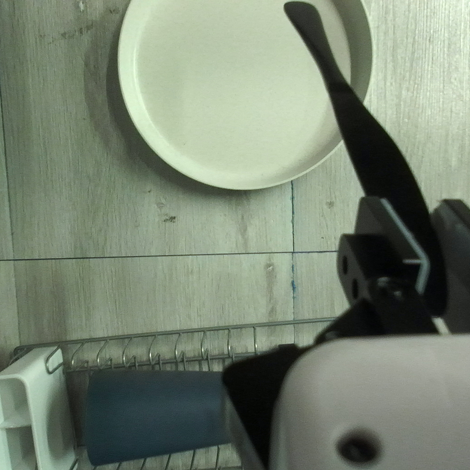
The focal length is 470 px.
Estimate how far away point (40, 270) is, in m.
0.52
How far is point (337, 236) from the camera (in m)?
0.49
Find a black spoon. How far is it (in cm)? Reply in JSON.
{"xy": [381, 167], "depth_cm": 16.3}
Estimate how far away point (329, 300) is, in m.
0.50
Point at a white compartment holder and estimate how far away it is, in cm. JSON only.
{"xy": [33, 398], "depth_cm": 44.1}
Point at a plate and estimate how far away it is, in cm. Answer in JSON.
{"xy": [224, 95], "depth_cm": 48.1}
